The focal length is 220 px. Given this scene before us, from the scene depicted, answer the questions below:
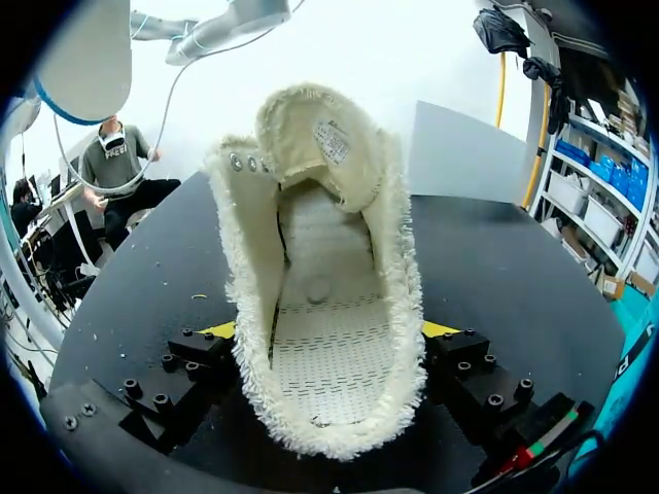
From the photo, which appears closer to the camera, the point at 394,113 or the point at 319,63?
the point at 319,63

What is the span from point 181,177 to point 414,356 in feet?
5.86

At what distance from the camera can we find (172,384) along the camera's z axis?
1.75 inches

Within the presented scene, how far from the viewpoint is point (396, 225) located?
3.48 inches

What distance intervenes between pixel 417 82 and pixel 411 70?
0.09m

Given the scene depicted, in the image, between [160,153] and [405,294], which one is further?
[160,153]

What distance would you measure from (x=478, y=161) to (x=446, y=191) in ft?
0.28

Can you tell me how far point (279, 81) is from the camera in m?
1.03

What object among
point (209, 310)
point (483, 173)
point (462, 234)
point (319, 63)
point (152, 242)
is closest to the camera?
point (209, 310)

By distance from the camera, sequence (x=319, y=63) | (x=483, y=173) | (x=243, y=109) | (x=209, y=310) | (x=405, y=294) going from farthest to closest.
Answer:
(x=243, y=109) > (x=319, y=63) > (x=483, y=173) > (x=209, y=310) > (x=405, y=294)

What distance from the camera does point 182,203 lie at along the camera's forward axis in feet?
0.85

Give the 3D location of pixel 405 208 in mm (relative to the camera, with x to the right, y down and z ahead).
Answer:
(32, -15, 88)

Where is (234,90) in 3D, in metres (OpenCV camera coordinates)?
(-0.607, -0.973, 1.018)

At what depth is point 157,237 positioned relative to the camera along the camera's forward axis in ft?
0.62

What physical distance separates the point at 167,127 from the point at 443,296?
178.7 centimetres

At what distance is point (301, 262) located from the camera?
152 mm

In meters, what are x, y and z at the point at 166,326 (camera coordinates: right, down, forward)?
(-0.109, 0.055, 0.107)

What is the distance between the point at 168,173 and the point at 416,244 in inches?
70.63

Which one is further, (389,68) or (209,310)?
(389,68)

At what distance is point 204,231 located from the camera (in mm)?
202

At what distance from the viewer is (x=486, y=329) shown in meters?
0.12

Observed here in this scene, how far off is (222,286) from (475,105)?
1.55 meters

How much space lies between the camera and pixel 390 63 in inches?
38.04
